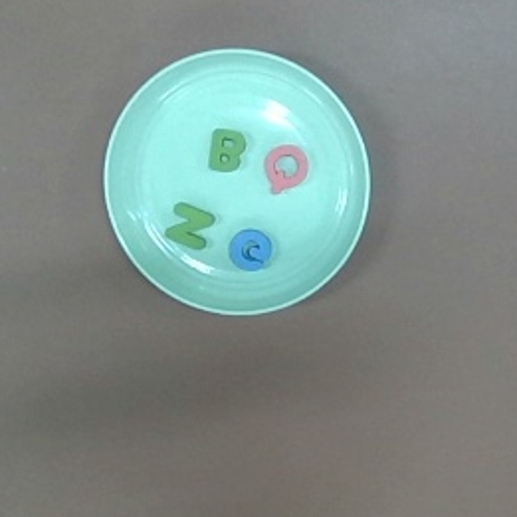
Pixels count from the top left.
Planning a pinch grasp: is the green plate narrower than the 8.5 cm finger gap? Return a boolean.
false
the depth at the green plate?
approx. 58.8 cm
